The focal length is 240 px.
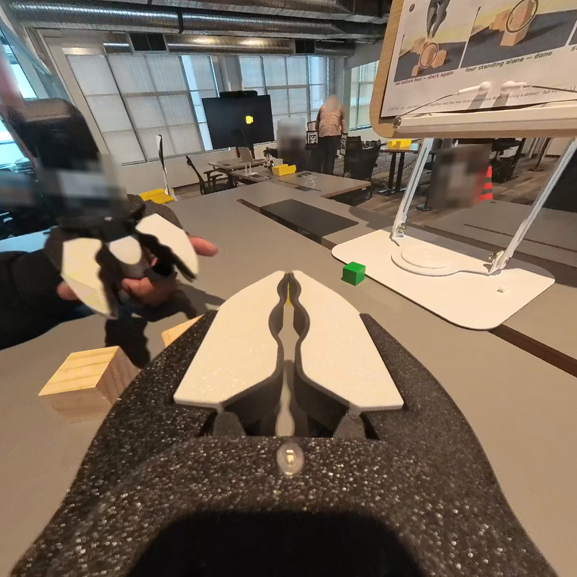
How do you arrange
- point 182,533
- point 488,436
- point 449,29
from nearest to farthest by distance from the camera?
1. point 182,533
2. point 488,436
3. point 449,29

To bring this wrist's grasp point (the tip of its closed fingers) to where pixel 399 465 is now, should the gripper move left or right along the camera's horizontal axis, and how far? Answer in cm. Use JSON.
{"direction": "right", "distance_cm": 2.2}

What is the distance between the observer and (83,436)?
0.179 meters

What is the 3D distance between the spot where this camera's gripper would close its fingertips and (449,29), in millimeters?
348

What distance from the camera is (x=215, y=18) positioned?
159.05 inches

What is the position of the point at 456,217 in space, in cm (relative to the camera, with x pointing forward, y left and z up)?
(160.3, -110.9, 47.1)

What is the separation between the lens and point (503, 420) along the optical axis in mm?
161

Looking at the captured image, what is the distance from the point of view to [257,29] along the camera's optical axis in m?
4.416

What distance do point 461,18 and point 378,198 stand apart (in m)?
4.586

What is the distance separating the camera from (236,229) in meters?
0.503

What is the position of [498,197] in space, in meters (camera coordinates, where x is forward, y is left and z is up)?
(3.807, -3.306, 1.425)

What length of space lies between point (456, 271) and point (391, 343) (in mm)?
276

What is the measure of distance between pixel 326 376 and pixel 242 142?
4051 mm

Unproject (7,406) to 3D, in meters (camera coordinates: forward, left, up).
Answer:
(0.206, 0.240, -0.101)

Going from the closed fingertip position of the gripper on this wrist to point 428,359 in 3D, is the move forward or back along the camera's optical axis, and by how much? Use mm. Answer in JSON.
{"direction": "forward", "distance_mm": 62}

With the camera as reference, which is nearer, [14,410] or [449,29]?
[14,410]

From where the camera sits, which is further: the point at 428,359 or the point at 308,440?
the point at 428,359

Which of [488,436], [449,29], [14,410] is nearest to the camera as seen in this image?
[488,436]

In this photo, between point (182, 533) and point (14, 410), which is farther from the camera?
point (14, 410)

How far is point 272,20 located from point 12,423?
653.7cm

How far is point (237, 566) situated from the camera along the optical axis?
1.44 inches

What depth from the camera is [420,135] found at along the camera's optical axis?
30.7 centimetres

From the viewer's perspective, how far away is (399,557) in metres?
0.038

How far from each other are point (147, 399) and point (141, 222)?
21.1 centimetres

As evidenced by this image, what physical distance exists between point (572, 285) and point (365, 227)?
0.272 m

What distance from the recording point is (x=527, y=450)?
14.7 cm

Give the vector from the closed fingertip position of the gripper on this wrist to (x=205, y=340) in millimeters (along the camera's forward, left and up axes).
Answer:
(-63, 27, -28)
